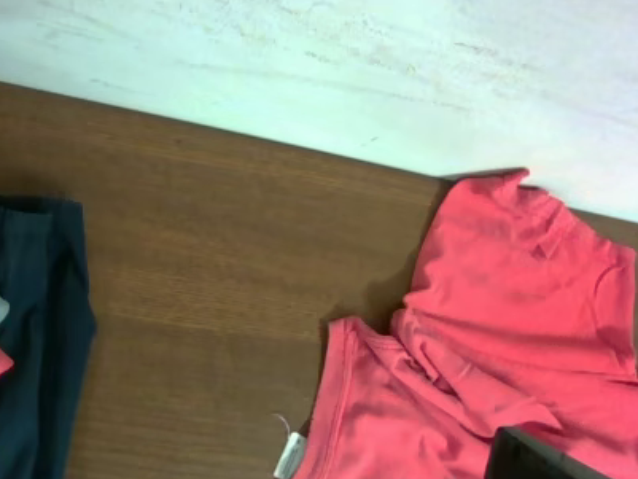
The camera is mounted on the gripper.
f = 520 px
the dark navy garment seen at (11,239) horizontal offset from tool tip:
Left by 12.8 cm.
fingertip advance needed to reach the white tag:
18.9 cm.
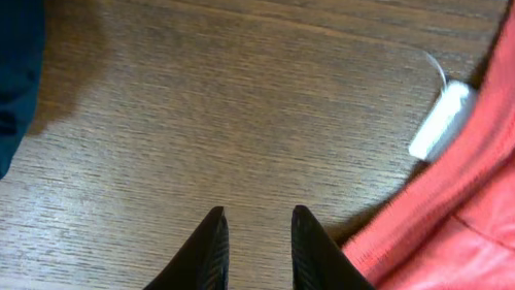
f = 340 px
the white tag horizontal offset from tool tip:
Right by 7.2 cm.
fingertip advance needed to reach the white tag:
4.4 cm.
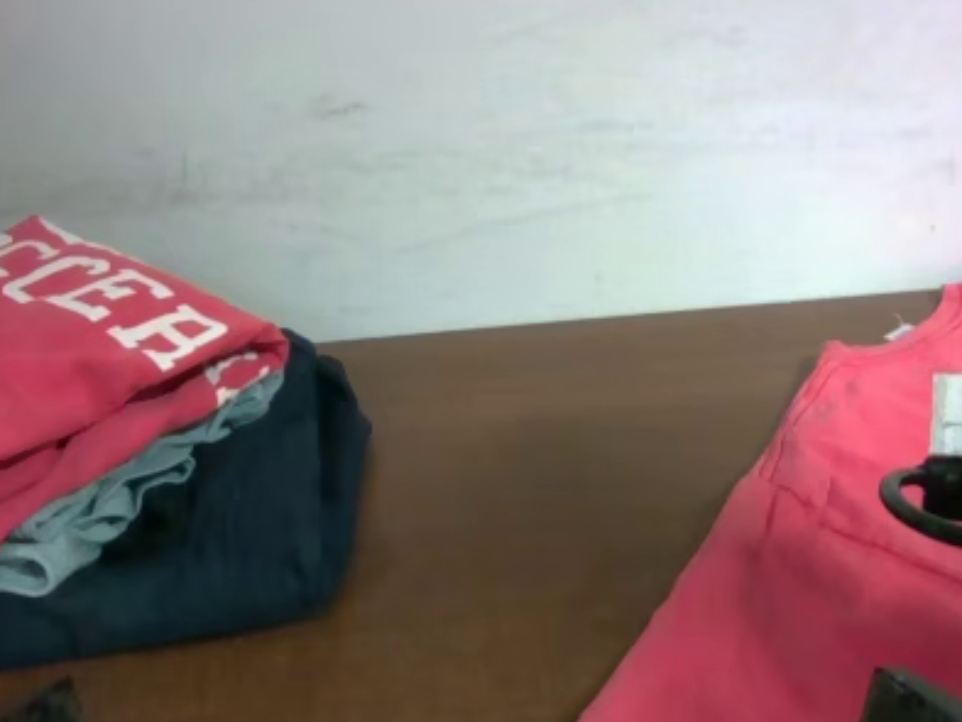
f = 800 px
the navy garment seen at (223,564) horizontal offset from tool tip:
Left by 10.8 cm.
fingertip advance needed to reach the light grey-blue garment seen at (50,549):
19.1 cm.
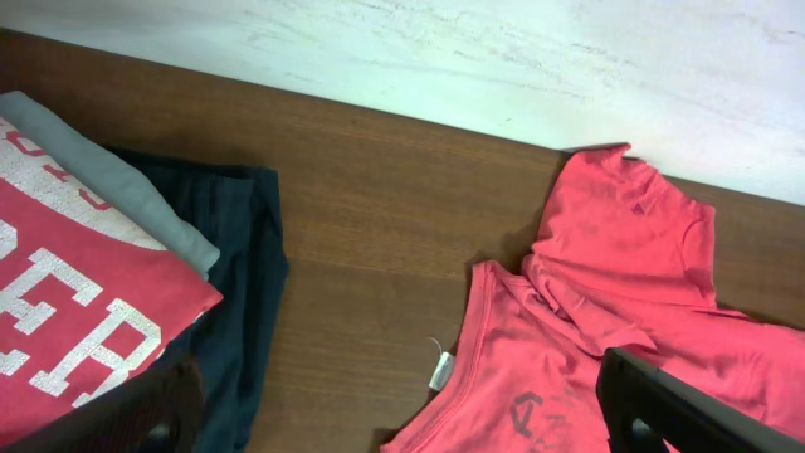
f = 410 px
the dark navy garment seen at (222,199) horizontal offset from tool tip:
Left by 12.8 cm.
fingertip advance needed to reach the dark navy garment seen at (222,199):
19.4 cm.
